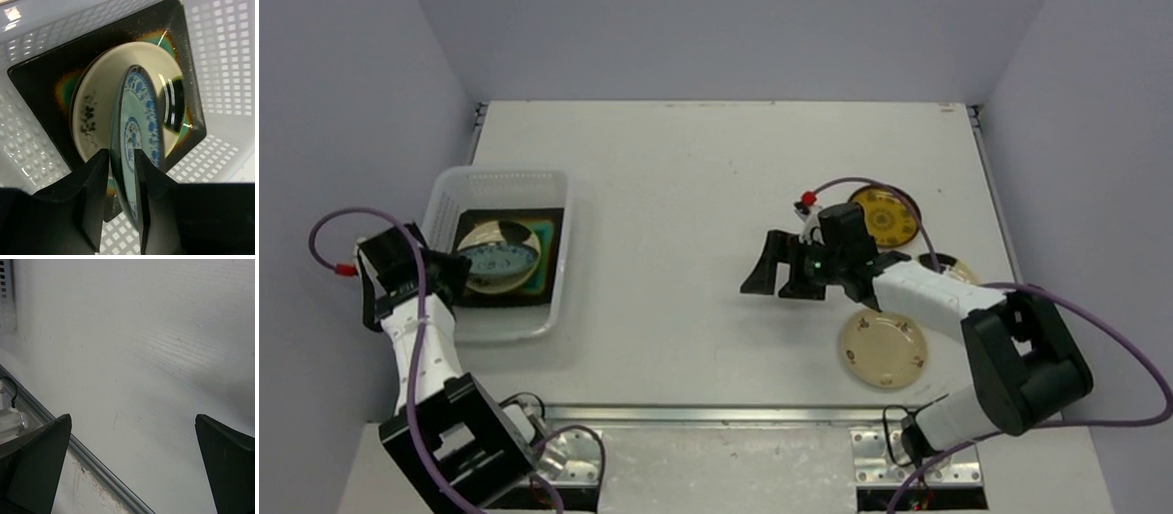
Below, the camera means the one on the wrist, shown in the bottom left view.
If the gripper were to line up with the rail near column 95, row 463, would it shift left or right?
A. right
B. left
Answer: B.
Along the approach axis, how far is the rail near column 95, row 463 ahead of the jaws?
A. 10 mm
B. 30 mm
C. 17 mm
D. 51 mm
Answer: D.
